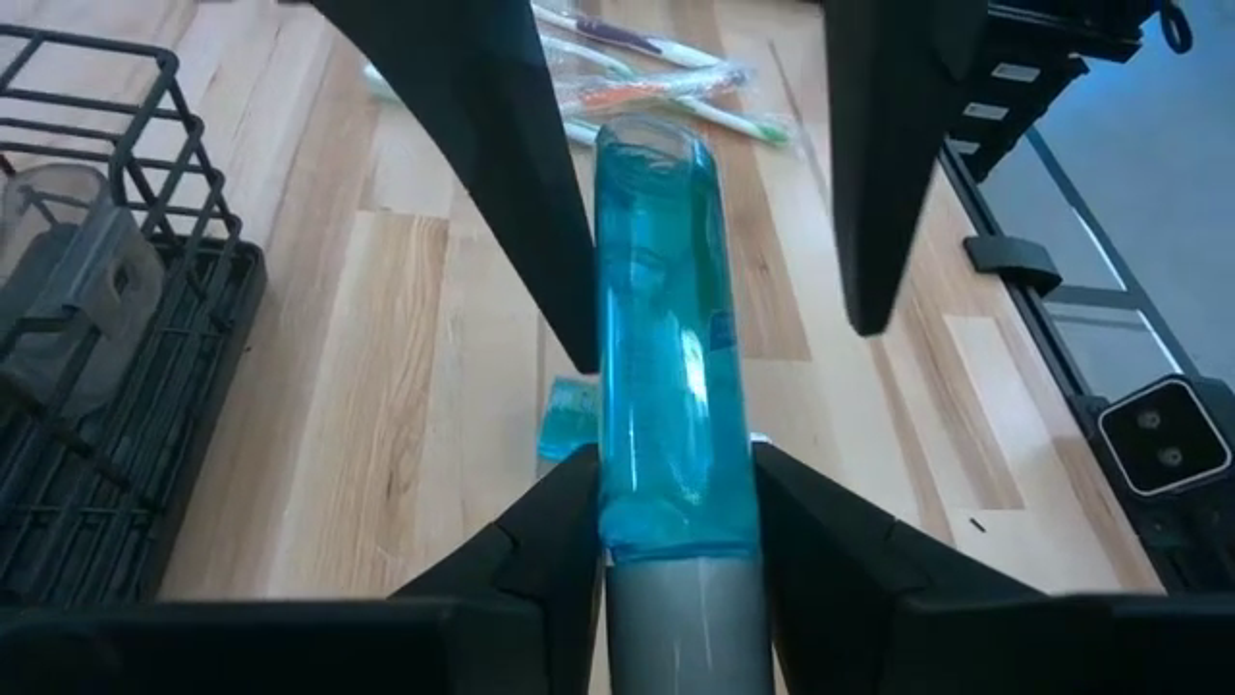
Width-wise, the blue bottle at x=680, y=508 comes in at 2 centimeters.
